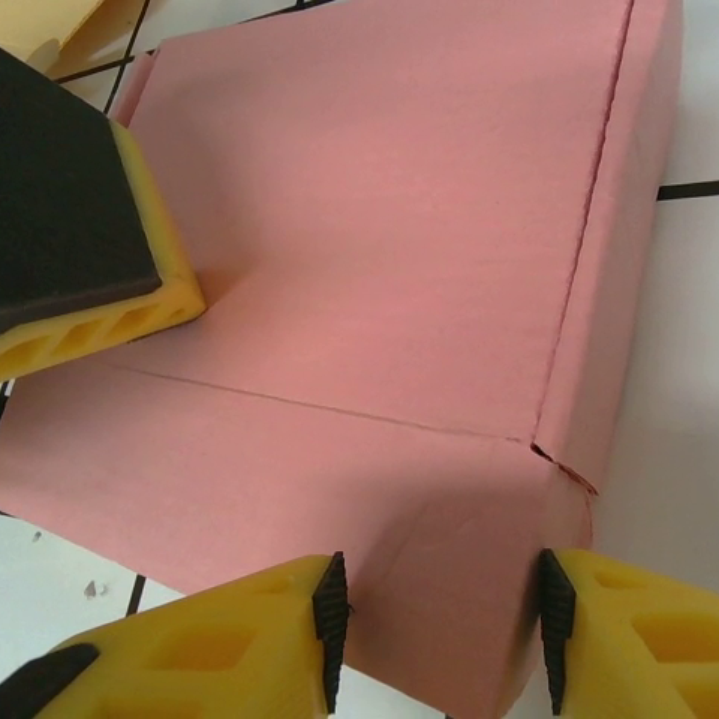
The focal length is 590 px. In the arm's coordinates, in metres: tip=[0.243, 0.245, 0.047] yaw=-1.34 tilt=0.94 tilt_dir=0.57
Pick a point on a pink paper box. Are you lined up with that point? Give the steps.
Pink paper box: at (408, 186)
Going straight down, the gripper lands at: (442, 584)
Gap right in the image ≈ -0.003 m
Gap up in the image ≈ 0.075 m
Image right, in the arm's axes = (cos(yaw), sin(yaw)) = (cos(-1.34), sin(-1.34)) = (0.229, -0.973)
Image up, in the arm's axes = (-sin(yaw), cos(yaw)) = (0.973, 0.229)
Move = gap right × image right + gap up × image up = -0.003 × (0.229, -0.973) + 0.075 × (0.973, 0.229) = (0.072, 0.020) m
Goal = tip + move = (0.243, 0.245) + (0.072, 0.020) = (0.315, 0.265) m
Length of the move = √(0.072² + 0.020²) = 0.075 m
Lined up (within 0.02 m)? 0.075 ≥ 0.02, so no
